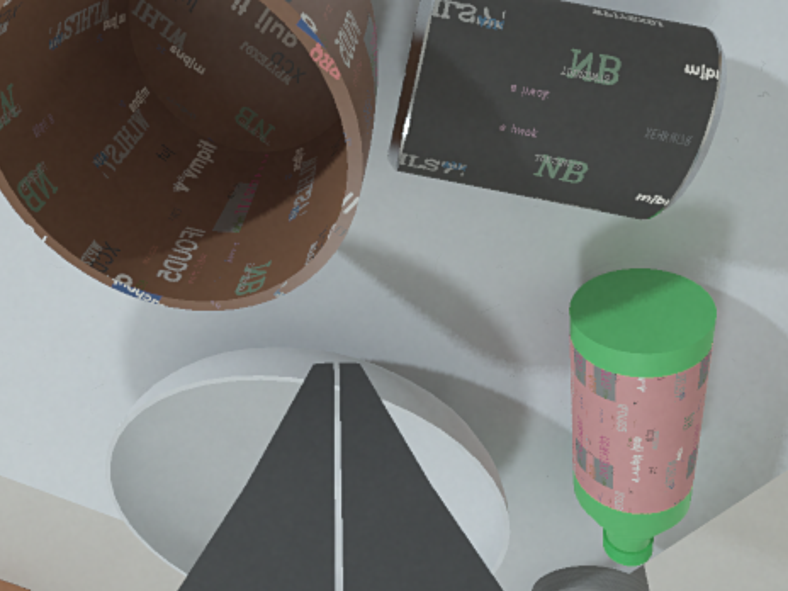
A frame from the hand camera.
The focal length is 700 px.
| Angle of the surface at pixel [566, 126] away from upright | 78 deg |
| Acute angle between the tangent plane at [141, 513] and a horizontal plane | 80 deg |
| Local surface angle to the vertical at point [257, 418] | 90 deg |
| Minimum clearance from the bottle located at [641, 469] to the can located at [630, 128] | 61 millimetres |
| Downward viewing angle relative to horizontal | 51 deg |
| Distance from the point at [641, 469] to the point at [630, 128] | 197 millimetres |
